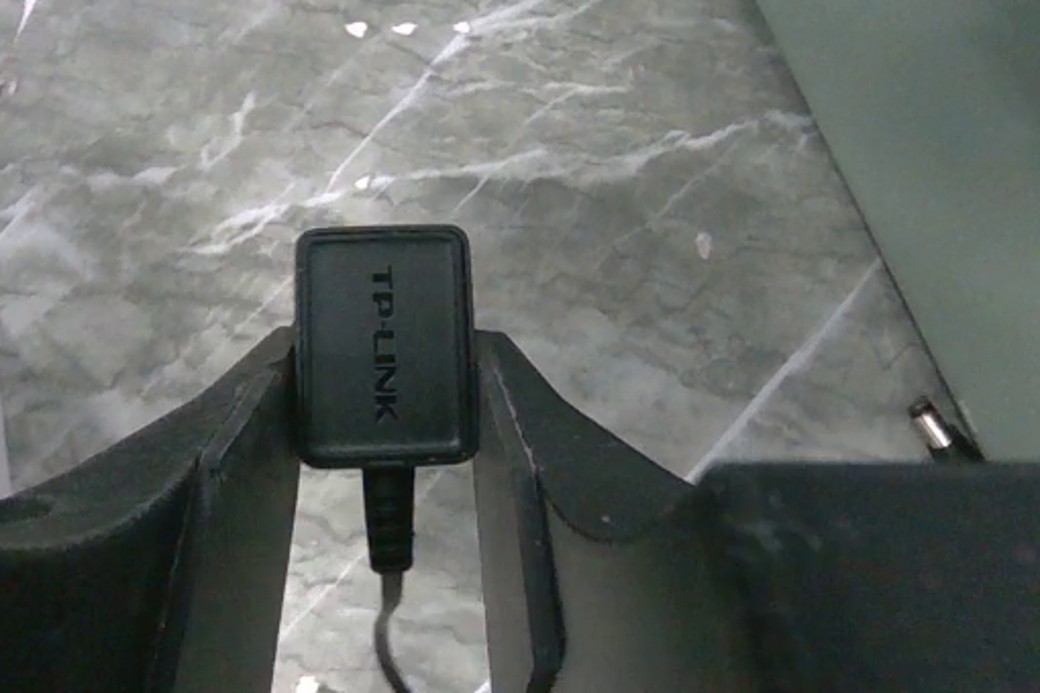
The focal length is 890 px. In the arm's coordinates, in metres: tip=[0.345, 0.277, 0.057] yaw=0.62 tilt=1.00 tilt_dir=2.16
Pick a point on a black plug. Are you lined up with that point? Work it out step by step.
Black plug: pixel (382, 278)
Spot straight below the gripper: (391, 349)
Error right in the image ≈ -0.001 m
Error up in the image ≈ 0.011 m
Image right, in the arm's axes = (cos(yaw), sin(yaw)) = (cos(0.62), sin(0.62)) = (0.814, 0.581)
Image up, in the arm's axes = (-sin(yaw), cos(yaw)) = (-0.581, 0.814)
Move = error right × image right + error up × image up = -0.001 × (0.814, 0.581) + 0.011 × (-0.581, 0.814) = (-0.007, 0.008) m
Target = tip + move = (0.345, 0.277) + (-0.007, 0.008) = (0.338, 0.285) m
Distance to move = √((-0.007)² + 0.008²) = 0.011 m
Lined up (within 0.02 m)? 0.011 < 0.02, so yes
